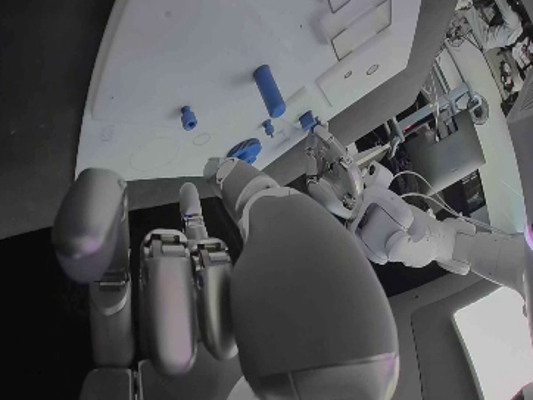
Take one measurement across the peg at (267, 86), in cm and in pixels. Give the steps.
Real span ~ 4.1 cm
Endpoints: (259, 66), (279, 115)
Span in pixels = sqrt((279 - 259)**2 + (115 - 66)**2) = 53 px
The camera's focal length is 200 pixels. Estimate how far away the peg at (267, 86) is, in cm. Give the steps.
Depth = focal length * real span / span in pixels = 200 * 4.1 / 53 = 15.5 cm
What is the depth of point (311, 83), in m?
0.223
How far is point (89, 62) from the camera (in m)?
0.099
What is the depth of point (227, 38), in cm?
11.8
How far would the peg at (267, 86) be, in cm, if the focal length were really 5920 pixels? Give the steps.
Depth = focal length * real span / span in pixels = 5920 * 4.1 / 53 = 458.0 cm
